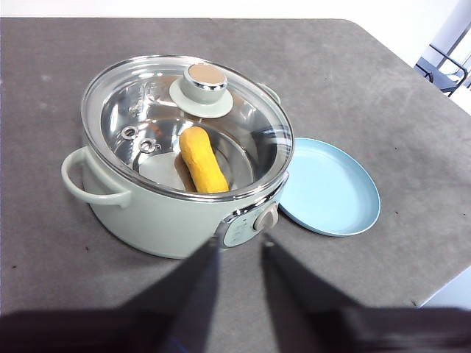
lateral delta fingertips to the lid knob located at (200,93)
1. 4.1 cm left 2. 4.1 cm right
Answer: 1
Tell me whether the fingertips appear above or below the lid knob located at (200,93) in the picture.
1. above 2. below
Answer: 2
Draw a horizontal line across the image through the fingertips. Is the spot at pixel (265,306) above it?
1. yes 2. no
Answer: 2
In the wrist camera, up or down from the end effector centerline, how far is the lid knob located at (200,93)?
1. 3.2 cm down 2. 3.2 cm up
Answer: 2
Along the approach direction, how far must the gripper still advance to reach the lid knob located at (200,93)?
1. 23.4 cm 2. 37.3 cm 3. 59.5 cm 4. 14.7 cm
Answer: 1
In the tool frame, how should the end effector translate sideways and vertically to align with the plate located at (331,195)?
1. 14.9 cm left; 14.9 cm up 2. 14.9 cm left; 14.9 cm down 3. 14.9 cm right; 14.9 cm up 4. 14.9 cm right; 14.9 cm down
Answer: 4
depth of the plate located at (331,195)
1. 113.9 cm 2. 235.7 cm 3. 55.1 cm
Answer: 3
